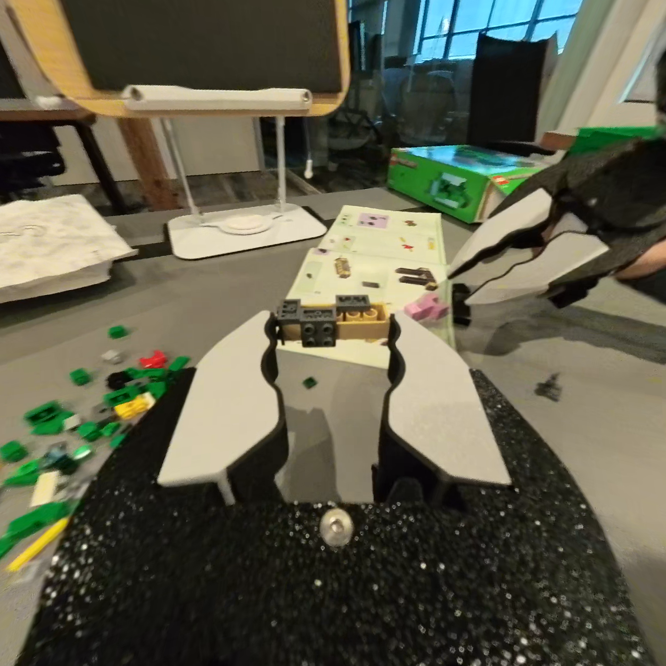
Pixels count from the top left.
1. Is it the case that the surface at x=320, y=386 is closer to the camera than the surface at x=435, y=96?
1) No 2) Yes
2) Yes
2. Range to the surface at x=652, y=641?
1) 0.12 m 2) 0.07 m 3) 0.03 m 4) 0.04 m
1) 0.12 m
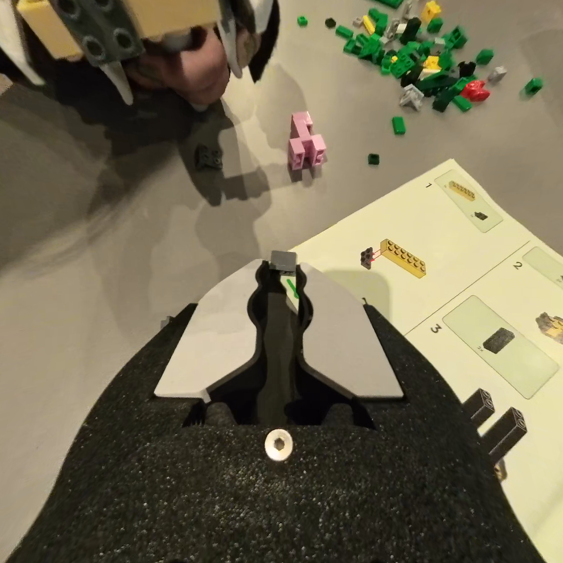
3. Is it the case that the surface at x=526, y=2 is closer to the camera than the surface at x=508, y=169?
1) Yes 2) No
2) No
4. Range to the surface at x=484, y=287?
1) 0.33 m 2) 0.16 m
2) 0.16 m
